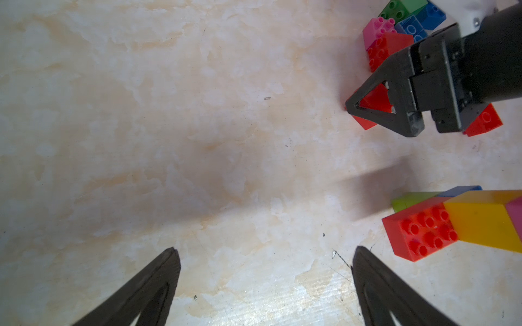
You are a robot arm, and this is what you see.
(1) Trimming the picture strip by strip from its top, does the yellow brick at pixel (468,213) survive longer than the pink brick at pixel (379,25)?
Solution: yes
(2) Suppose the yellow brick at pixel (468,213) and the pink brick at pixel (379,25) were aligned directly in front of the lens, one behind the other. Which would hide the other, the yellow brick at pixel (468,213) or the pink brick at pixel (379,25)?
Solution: the yellow brick
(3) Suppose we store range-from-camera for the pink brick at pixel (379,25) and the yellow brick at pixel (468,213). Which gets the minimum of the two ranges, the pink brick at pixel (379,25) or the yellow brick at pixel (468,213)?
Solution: the yellow brick
